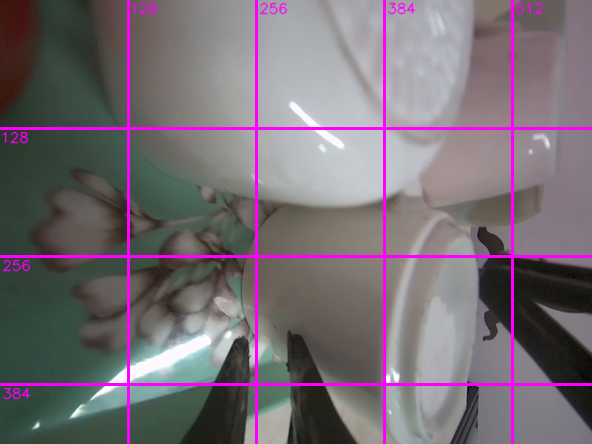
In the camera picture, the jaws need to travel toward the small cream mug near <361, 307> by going up.
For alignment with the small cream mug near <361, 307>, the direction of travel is right.
